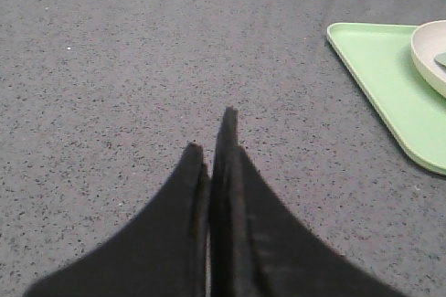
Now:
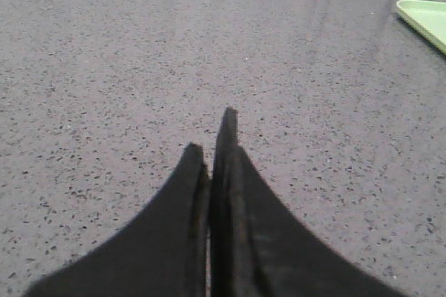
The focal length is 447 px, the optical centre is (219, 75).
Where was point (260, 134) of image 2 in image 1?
hidden
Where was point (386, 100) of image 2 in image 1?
[306, 162]
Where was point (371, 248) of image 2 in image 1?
out of view
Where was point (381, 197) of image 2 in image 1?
hidden
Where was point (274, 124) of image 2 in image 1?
hidden
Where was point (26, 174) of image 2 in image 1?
out of view
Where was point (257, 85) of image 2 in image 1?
hidden
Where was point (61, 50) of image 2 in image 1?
out of view
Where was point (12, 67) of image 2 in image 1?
out of view
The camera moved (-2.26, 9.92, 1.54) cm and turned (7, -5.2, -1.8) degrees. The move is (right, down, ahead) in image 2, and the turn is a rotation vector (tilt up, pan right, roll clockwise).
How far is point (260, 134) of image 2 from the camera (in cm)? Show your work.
In image 1: hidden, so can't triangulate
Depth by eye ≈ 27.6 cm
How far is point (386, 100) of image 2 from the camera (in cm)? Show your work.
In image 1: (306, 162)
Lens distortion: small
With the camera's turn undone = (306, 162) rotated by (-7, 5.2, 1.8) degrees = (349, 227)
Disparity in y = 227 − 100 = 127 px
Pixels from centre = 227 − 75 = 152 px
Depth = (focal length × move down − pixels from centre × move ahead) / disparity = (447 × 9.92 − 152 × 1.54) / 127 = (4434.24 − 234.08) / 127 = 4200.16 / 127 = 33.1 cm
